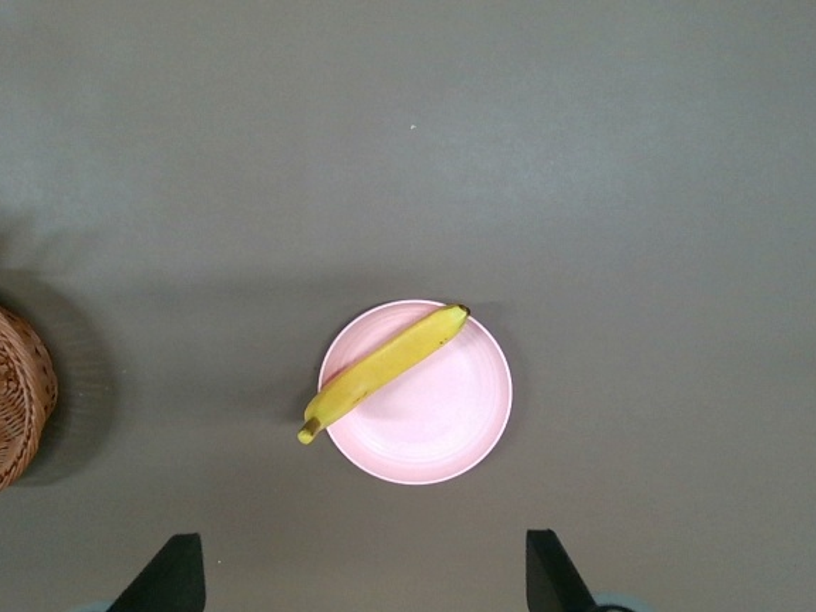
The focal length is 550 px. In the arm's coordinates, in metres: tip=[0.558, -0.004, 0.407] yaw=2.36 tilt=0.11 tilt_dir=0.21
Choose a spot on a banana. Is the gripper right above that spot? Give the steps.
Banana: pixel (421, 339)
Going straight down, the gripper lands at: (410, 324)
Gap right in the picture ≈ 0.011 m
Gap up in the picture ≈ -0.012 m
Picture right, in the arm's axes = (cos(yaw), sin(yaw)) = (cos(2.36), sin(2.36)) = (-0.710, 0.704)
Picture up, in the arm's axes = (-sin(yaw), cos(yaw)) = (-0.704, -0.710)
Move = gap right * picture right + gap up * picture up = 0.011 * (-0.710, 0.704) + (-0.012) * (-0.704, -0.710) = (0.001, 0.016) m
Target = tip + move = (0.558, -0.004) + (0.001, 0.016) = (0.559, 0.012) m
Distance to move = sqrt(0.001^2 + 0.016^2) = 0.016 m
Lined up (within 0.02 m)? 0.016 < 0.02, so yes
